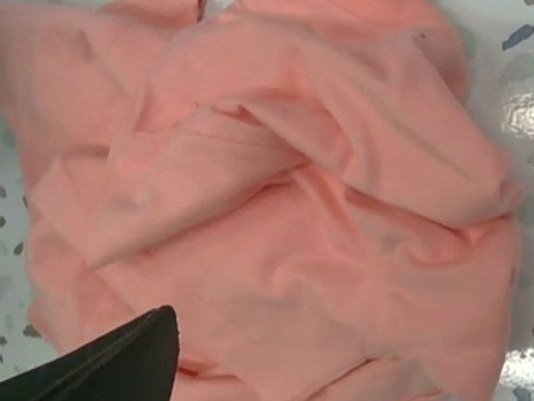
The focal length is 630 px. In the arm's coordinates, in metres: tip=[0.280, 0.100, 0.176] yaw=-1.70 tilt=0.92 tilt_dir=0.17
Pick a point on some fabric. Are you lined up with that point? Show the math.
Fabric: at (271, 169)
Where the gripper would land if it went straight down: (461, 286)
Offset right in the picture ≈ -0.077 m
Offset up in the picture ≈ 0.048 m
Picture right, in the arm's axes = (cos(yaw), sin(yaw)) = (cos(-1.70), sin(-1.70)) = (-0.129, -0.992)
Picture up, in the arm's axes = (-sin(yaw), cos(yaw)) = (0.992, -0.129)
Move = offset right × picture right + offset up × picture up = -0.077 × (-0.129, -0.992) + 0.048 × (0.992, -0.129) = (0.058, 0.070) m
New position = tip + move = (0.280, 0.100) + (0.058, 0.070) = (0.338, 0.170) m
Distance to move = √(0.058² + 0.070²) = 0.091 m
Lined up (within 0.02 m)? 0.091 ≥ 0.02, so no
